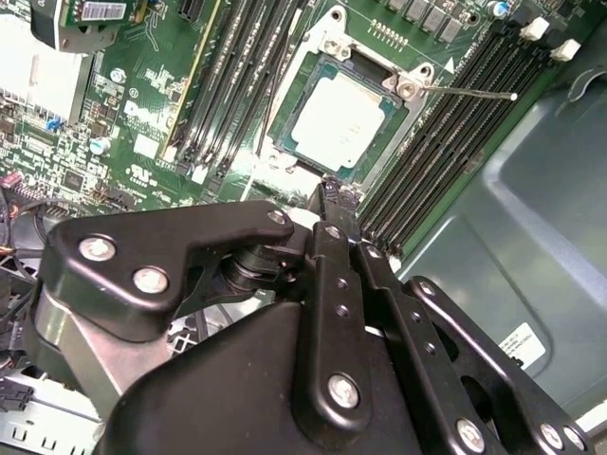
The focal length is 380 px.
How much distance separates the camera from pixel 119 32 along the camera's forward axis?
198 millimetres

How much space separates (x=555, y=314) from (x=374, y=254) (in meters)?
0.078

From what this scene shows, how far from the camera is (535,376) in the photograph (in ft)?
0.460

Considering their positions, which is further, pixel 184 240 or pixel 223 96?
pixel 223 96

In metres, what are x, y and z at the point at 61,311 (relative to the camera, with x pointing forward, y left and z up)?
(0.068, 0.044, -0.016)

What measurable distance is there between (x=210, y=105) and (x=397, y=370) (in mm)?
177

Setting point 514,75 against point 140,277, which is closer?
point 140,277

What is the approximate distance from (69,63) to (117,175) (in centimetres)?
6.8

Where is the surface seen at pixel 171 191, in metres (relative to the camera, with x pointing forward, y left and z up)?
(0.243, 0.085, 0.022)

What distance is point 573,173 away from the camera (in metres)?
0.170

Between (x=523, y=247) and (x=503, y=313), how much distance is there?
3.2 centimetres

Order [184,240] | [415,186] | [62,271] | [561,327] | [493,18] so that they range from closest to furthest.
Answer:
[62,271]
[184,240]
[561,327]
[493,18]
[415,186]

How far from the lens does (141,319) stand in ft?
0.217

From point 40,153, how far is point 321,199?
19.2 cm

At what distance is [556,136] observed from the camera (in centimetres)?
19.1

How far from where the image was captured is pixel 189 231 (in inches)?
3.53

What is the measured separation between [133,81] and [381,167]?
0.152 metres

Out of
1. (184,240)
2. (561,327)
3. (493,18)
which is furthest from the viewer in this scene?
(493,18)

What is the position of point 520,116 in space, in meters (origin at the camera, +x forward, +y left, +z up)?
(0.212, -0.124, 0.062)

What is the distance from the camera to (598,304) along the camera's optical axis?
0.429 feet

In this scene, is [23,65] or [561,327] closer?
[561,327]

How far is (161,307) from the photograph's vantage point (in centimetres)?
6.7

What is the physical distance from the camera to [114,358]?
0.064 meters
